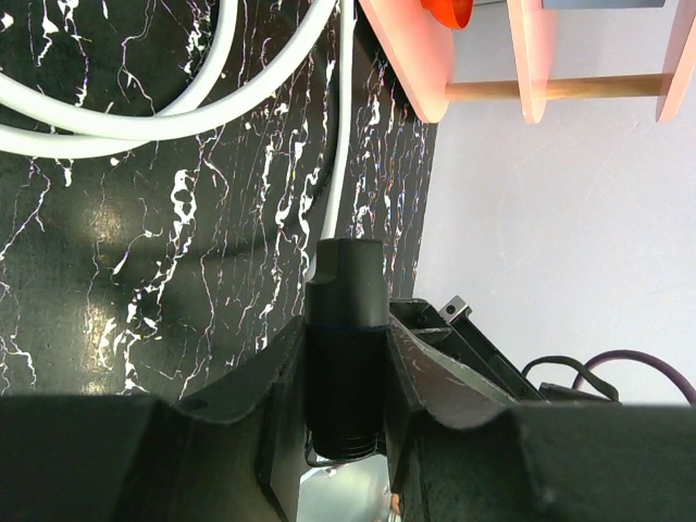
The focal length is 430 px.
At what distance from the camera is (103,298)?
0.981 ft

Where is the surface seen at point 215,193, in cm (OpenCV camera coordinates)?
(-11.8, -6.3, 37.2)

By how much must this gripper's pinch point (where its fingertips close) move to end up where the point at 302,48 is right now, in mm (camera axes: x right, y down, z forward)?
(-29, -164, 133)

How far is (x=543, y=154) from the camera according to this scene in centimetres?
78.5

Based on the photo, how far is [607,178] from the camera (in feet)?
2.415

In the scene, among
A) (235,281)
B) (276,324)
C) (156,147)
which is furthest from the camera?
(276,324)

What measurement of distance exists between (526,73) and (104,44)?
0.475 metres

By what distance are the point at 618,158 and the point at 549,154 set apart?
11.0cm

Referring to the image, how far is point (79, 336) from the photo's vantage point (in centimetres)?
28.9

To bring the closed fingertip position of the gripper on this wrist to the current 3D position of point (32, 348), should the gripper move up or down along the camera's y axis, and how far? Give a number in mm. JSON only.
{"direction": "down", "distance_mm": 33}

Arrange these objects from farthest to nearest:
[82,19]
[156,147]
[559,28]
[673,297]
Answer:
[559,28] → [673,297] → [156,147] → [82,19]

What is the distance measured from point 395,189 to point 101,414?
68.7cm

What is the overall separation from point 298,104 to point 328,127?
0.063 meters

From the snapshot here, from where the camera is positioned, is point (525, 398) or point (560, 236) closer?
point (525, 398)

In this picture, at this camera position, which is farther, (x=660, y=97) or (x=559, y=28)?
(x=559, y=28)

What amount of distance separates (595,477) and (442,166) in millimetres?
880

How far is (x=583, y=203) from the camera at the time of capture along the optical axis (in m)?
0.755

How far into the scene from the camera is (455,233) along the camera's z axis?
86.5 centimetres

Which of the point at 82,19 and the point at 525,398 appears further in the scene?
the point at 82,19

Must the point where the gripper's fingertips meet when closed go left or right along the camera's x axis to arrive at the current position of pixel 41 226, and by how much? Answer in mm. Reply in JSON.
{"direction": "left", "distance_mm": 187}

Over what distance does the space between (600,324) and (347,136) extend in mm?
565

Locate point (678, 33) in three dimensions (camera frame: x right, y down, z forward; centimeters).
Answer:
(39.9, -28.2, 51.1)

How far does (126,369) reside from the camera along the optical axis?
1.060ft

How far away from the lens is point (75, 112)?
228mm

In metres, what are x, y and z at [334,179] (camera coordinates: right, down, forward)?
(-0.018, -0.104, 0.518)

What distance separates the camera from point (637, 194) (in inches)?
28.15

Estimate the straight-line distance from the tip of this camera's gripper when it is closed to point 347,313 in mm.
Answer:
33
